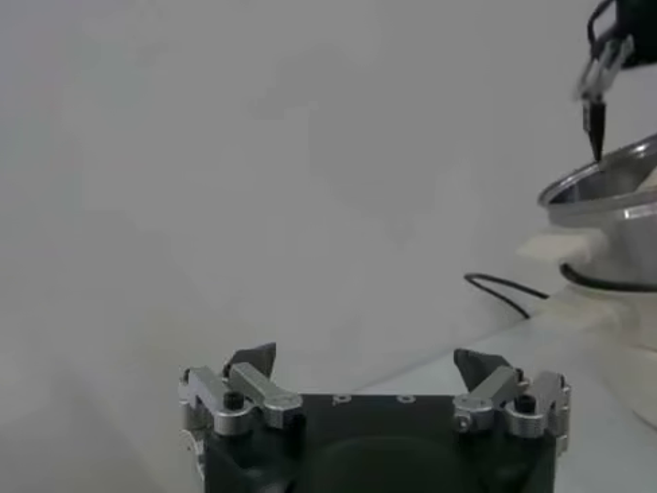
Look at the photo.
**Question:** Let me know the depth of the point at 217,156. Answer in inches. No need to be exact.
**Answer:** 25 inches

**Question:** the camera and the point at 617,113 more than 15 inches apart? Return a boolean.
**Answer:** true

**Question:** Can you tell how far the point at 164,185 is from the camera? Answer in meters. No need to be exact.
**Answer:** 0.64 meters

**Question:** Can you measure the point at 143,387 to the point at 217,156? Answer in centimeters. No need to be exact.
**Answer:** 36 centimeters

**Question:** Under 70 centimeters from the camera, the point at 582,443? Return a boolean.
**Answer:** true

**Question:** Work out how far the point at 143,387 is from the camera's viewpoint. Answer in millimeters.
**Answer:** 664 millimeters

